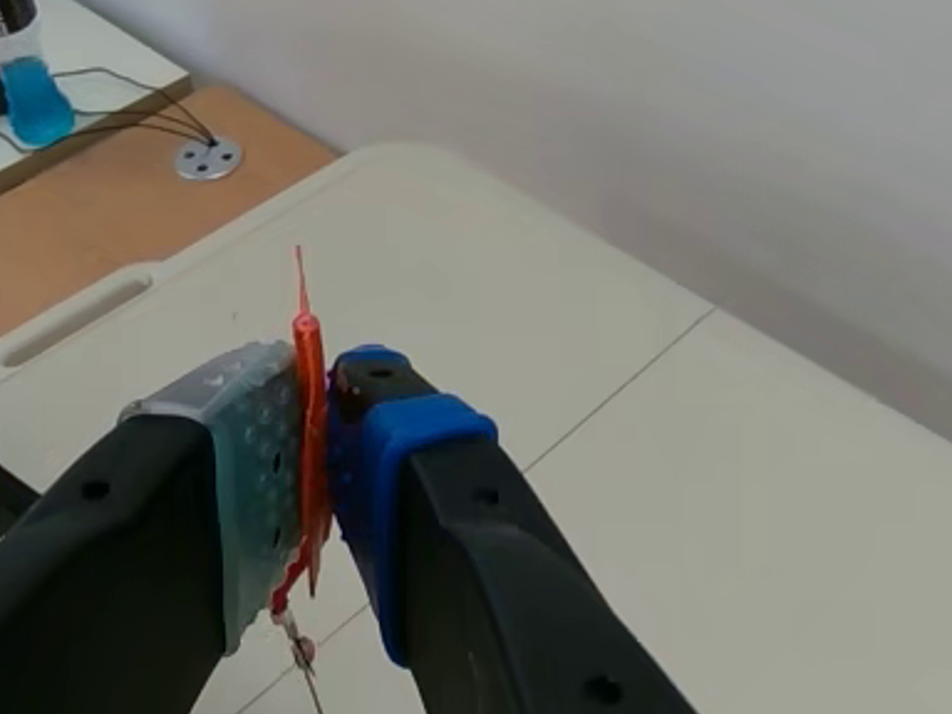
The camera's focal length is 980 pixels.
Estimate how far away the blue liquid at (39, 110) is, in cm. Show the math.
Actual size ≈ 9.4 cm
Endpoints: (21, 58), (50, 142)
Apparent size = sqrt((50 - 21)^2 + (142 - 58)^2) = 89 px
Depth = focal length * actual size / apparent size = 980 * 9.4 / 89 = 103.5 cm
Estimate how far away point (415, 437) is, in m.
0.102
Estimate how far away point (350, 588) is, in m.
0.463
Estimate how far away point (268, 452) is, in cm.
11.6
